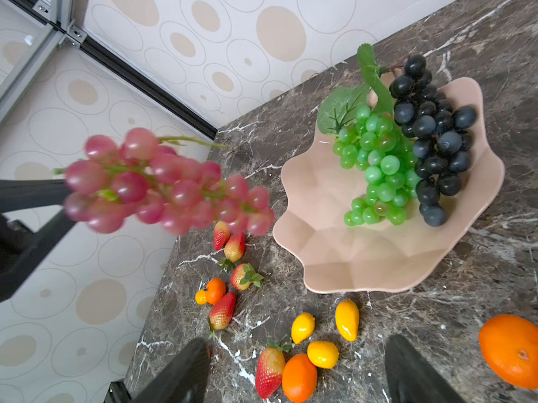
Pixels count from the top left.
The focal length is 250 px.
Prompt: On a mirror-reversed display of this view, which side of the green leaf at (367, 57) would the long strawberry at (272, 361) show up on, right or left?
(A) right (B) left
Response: A

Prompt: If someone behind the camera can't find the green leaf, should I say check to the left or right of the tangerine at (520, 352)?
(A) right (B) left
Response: B

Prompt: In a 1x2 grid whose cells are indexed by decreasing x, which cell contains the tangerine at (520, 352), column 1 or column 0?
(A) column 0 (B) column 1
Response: A

